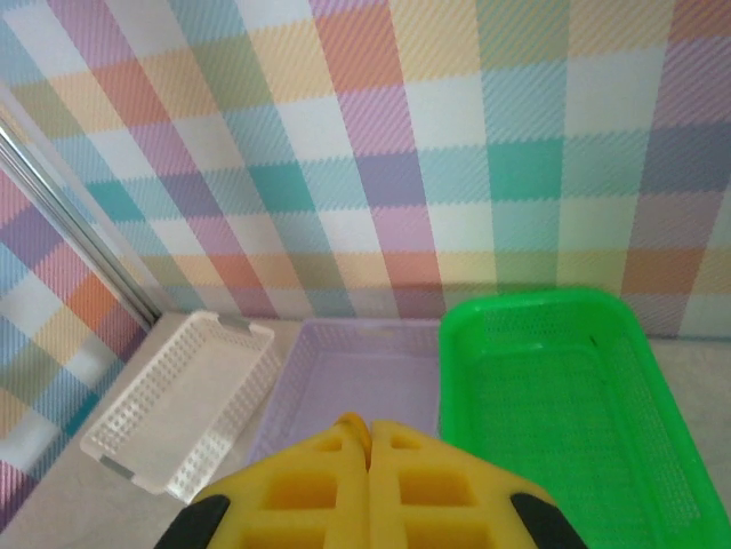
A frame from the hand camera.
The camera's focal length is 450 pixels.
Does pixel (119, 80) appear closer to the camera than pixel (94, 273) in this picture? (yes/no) Yes.
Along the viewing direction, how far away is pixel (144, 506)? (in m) About 0.690 meters.
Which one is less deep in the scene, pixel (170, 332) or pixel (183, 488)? Pixel (183, 488) is the nearer one.
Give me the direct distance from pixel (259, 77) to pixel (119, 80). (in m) Around 0.220 meters, point to point.
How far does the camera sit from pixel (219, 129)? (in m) Pixel (219, 129) sits about 0.641 meters away.
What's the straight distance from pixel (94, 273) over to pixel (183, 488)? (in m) Around 0.518 meters.
